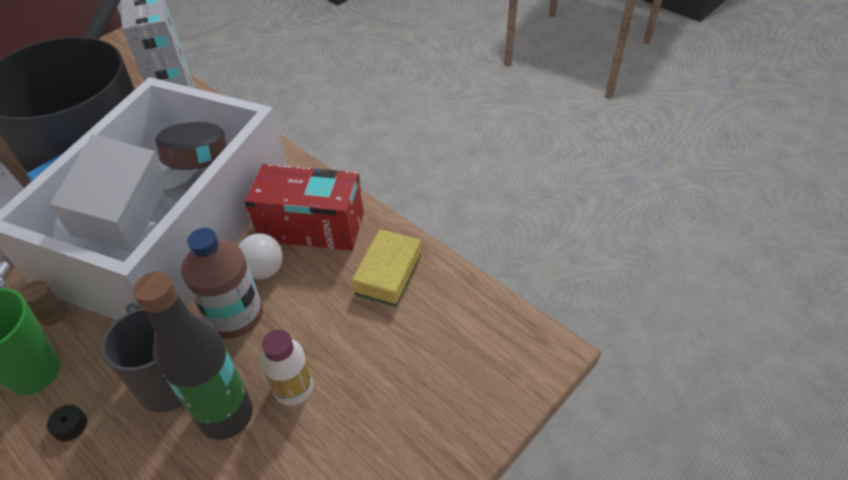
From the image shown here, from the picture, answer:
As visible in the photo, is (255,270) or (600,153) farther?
(600,153)

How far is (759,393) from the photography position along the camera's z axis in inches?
57.47

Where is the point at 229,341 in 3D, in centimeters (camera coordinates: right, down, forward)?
(-22.9, 11.9, 75.9)

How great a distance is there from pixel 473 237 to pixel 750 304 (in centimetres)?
72.2

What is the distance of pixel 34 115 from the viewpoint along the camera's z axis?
102.6cm

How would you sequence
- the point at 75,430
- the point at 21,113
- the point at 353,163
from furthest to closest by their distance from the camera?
1. the point at 353,163
2. the point at 21,113
3. the point at 75,430

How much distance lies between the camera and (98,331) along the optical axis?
2.536 feet

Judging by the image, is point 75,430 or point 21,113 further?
point 21,113

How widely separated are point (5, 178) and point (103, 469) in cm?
50.2

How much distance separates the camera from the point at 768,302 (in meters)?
1.621

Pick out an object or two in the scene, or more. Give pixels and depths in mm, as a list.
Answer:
- can (190, 145): 792 mm
- bottle (221, 284): 690 mm

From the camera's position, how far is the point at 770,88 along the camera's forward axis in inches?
86.28

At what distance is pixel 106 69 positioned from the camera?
1.024 metres

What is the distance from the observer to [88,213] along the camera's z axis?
27.33 inches

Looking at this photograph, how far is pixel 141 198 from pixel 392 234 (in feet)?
0.979

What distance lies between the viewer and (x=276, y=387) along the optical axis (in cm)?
67.6

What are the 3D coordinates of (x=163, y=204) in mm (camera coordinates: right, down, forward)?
(-366, -50, 906)

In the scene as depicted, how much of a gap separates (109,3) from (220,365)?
724 mm
